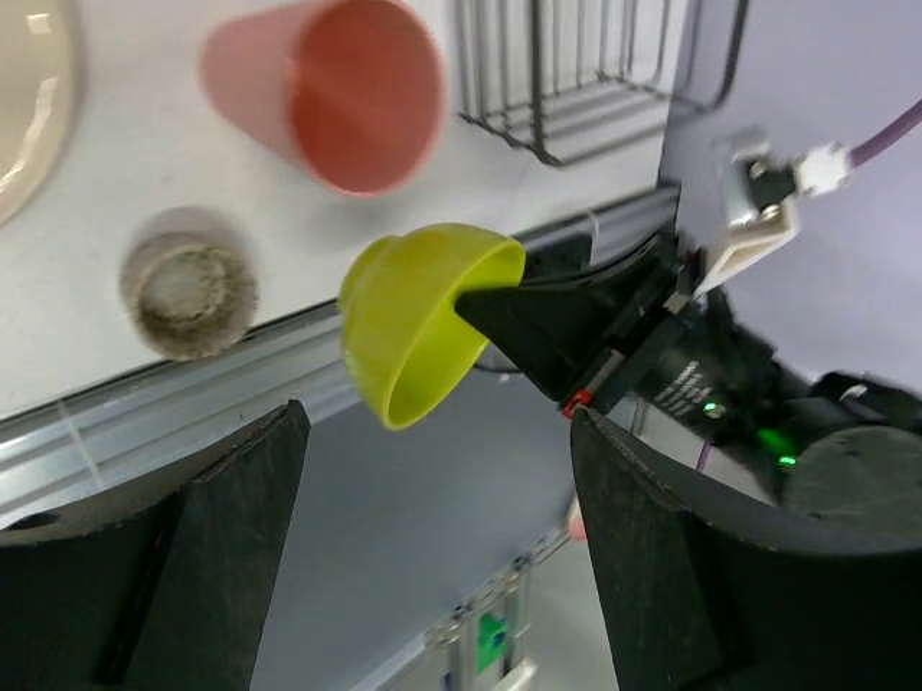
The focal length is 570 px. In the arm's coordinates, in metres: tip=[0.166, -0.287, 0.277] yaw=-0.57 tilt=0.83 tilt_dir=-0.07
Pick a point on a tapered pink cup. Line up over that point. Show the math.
Tapered pink cup: pixel (334, 82)
Going straight down, the gripper lands at: (128, 206)
Error right in the picture ≈ 0.111 m
Error up in the picture ≈ 0.062 m
Picture right, in the arm's axes = (cos(yaw), sin(yaw)) = (cos(-0.57), sin(-0.57)) = (0.842, -0.540)
Picture up, in the arm's axes = (-sin(yaw), cos(yaw)) = (0.540, 0.842)
Move = error right · picture right + error up · picture up = 0.111 · (0.842, -0.540) + 0.062 · (0.540, 0.842) = (0.127, -0.008) m
Target = tip + move = (0.166, -0.287) + (0.127, -0.008) = (0.293, -0.295) m
Distance to move = √(0.127² + (-0.008)²) = 0.127 m
Lined up to begin with (within 0.02 m)? 0.127 ≥ 0.02, so no
